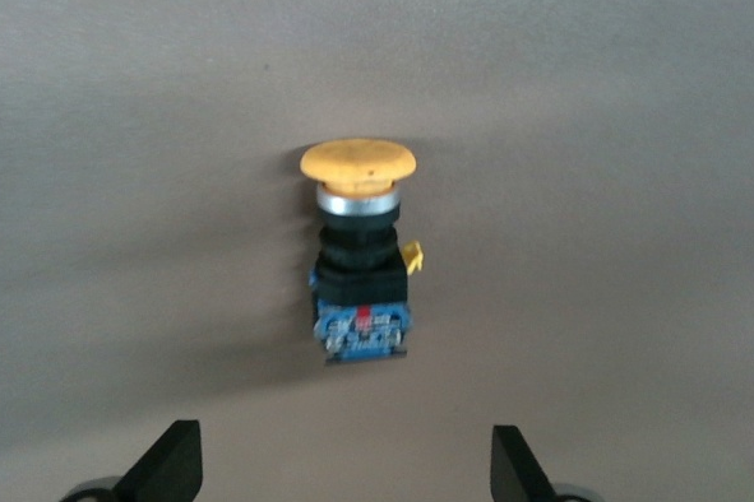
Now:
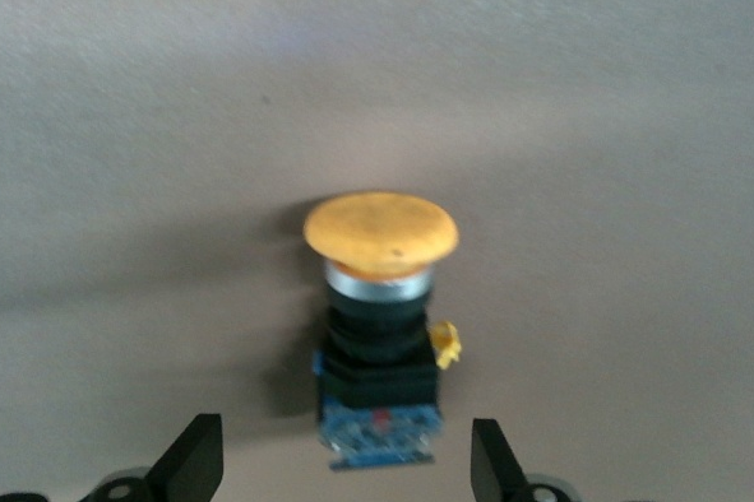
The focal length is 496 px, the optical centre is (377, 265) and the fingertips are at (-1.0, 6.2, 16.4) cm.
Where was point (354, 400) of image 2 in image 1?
[342, 300]
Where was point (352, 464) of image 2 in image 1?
[342, 358]
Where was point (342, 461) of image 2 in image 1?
[333, 356]
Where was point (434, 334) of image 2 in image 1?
[405, 252]
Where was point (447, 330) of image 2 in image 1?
[414, 246]
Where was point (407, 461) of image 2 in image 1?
[385, 355]
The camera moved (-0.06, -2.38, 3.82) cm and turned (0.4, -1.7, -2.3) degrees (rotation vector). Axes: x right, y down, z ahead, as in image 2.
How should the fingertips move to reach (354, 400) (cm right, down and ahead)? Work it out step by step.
In image 1: (342, 300)
Lens distortion: small
With the camera's turn undone = (342, 300) rotated by (-0.4, 1.7, 2.3) degrees = (355, 302)
Disparity in y = 302 - 400 = -98 px
Pixels from centre = 302 - 265 = 37 px
Depth = (focal length * move down - pixels from centre * move ahead) / disparity = (496 * (-2.38) - 37 * 3.82) / (-98) = (-1180.48 - 141.34) / (-98) = -1321.82 / (-98) = 13.5 cm
Right of the camera = (x - centre x) * depth / focal length = (354 - 377) * 13.5 / 496 = -0.6 cm
Down from the camera = (y - centre y) * depth / focal length = (400 - 265) * 13.5 / 496 = 3.7 cm
From the fingertips = (right, down, depth) - fingertips = (-0.6, 3.7, 13.5) - (-1.0, 6.2, 16.4) = (0.4, -2.5, -2.9) cm
Would the fingertips close on that exact spot? no
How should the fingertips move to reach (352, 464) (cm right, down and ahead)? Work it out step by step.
In image 1: (342, 358)
Lens distortion: small
With the camera's turn undone = (342, 358) rotated by (-0.4, 1.7, 2.3) degrees = (353, 360)
Disparity in y = 360 - 464 = -104 px
Pixels from centre = 360 - 265 = 95 px
Depth = (focal length * move down - pixels from centre * move ahead) / disparity = (496 * (-2.38) - 95 * 3.82) / (-104) = (-1180.48 - 362.9) / (-104) = -1543.38 / (-104) = 14.8 cm
Right of the camera = (x - centre x) * depth / focal length = (352 - 377) * 14.8 / 496 = -0.7 cm
Down from the camera = (y - centre y) * depth / focal length = (464 - 265) * 14.8 / 496 = 5.9 cm
From the fingertips = (right, down, depth) - fingertips = (-0.7, 5.9, 14.8) - (-1.0, 6.2, 16.4) = (0.3, -0.3, -1.6) cm
Would the fingertips close on that exact spot? yes
